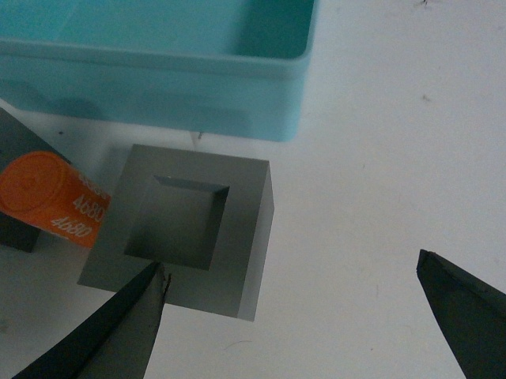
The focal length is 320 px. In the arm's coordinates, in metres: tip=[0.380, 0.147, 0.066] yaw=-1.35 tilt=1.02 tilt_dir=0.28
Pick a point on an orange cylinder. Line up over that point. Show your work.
Orange cylinder: at (44, 193)
Where the gripper would land: (283, 319)
Gap right in the picture: about -0.137 m
Gap up in the picture: about 0.058 m
Picture right, in the arm's axes = (cos(yaw), sin(yaw)) = (cos(-1.35), sin(-1.35)) = (0.219, -0.976)
Picture up, in the arm's axes = (-sin(yaw), cos(yaw)) = (0.976, 0.219)
Move = gap right * picture right + gap up * picture up = -0.137 * (0.219, -0.976) + 0.058 * (0.976, 0.219) = (0.027, 0.146) m
New position = tip + move = (0.380, 0.147) + (0.027, 0.146) = (0.407, 0.293) m
Distance to move = sqrt(0.027^2 + 0.146^2) = 0.148 m
Lined up before moving (within 0.02 m)? 0.148 >= 0.02, so no
